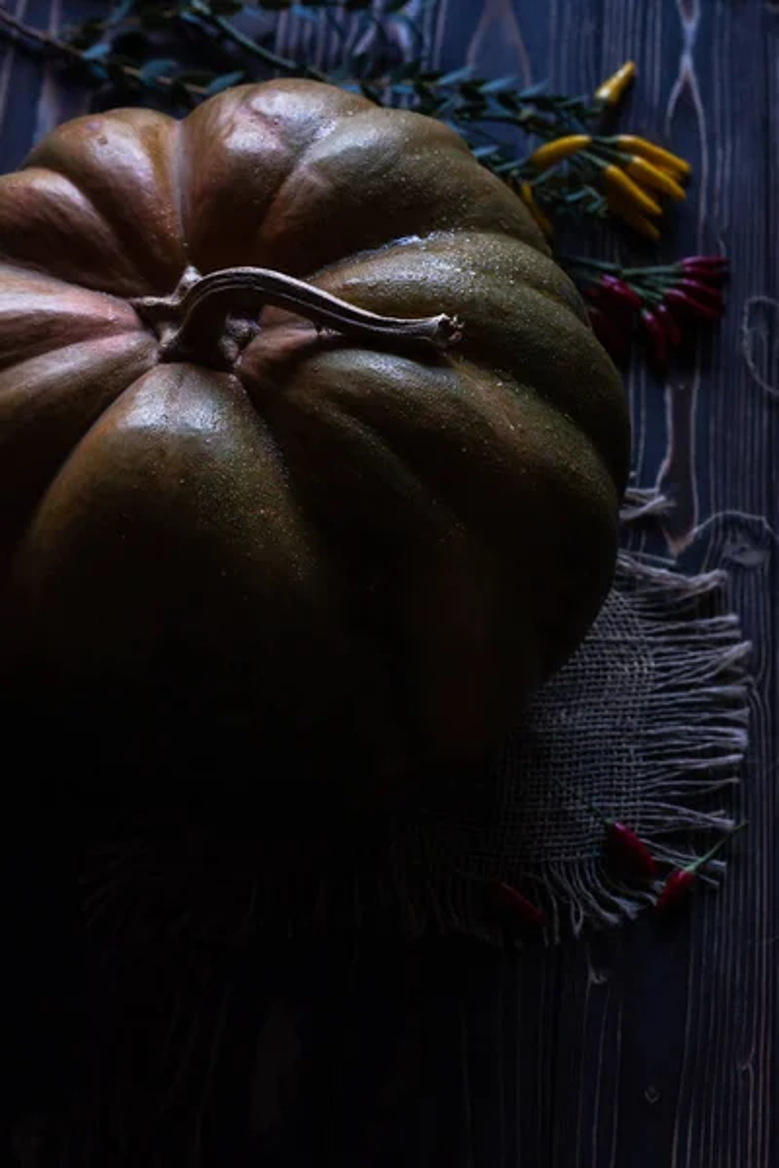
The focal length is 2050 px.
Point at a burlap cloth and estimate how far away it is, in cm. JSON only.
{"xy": [528, 801], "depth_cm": 94.1}
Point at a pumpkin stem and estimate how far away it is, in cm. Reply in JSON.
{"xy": [240, 306], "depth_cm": 79.9}
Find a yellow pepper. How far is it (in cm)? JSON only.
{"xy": [653, 154], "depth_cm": 106.1}
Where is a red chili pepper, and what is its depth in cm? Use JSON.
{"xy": [620, 841], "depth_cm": 93.6}
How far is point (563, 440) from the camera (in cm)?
82.1
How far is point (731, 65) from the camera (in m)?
1.11
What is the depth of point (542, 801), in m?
0.94
